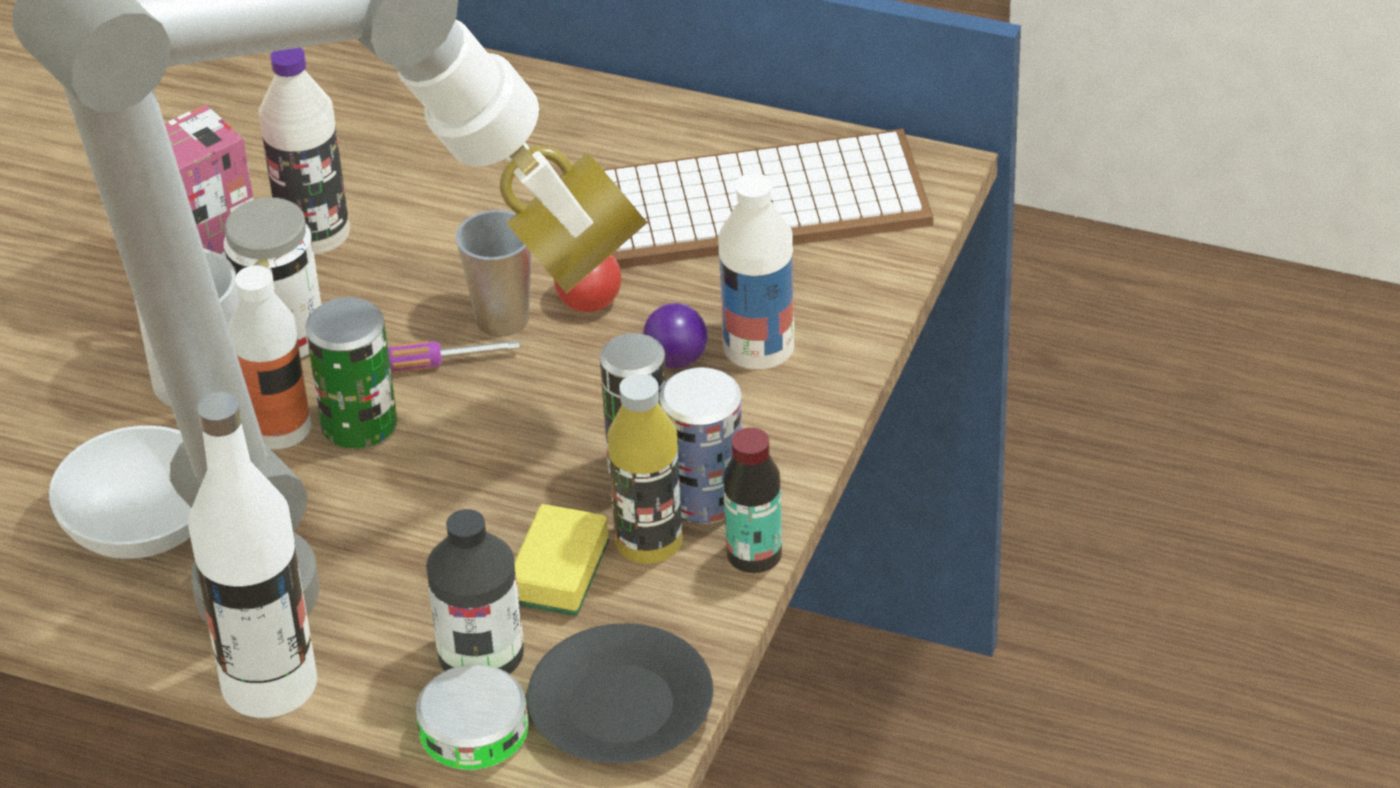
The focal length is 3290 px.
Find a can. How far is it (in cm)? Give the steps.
Pixel: (351, 372)
Edge pixels: (341, 298), (362, 448)
Size in the image = √((362 - 341)² + (448 - 298)²) = 151 px
Actual size ≈ 13.2 cm
Depth = focal length × actual size / size in the image = 3290 × 13.2 / 151 = 287.6 cm
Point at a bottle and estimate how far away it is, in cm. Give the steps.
Pixel: (304, 149)
Edge pixels: (265, 157), (338, 146)
Size in the image = √((338 - 265)² + (157 - 146)²) = 74 px
Actual size ≈ 6.6 cm
Depth = focal length × actual size / size in the image = 3290 × 6.6 / 74 = 293.4 cm
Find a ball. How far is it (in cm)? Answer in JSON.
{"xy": [678, 333], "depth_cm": 282.8}
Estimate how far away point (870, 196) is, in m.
3.003
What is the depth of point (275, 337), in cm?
273.2
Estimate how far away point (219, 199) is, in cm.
287.7
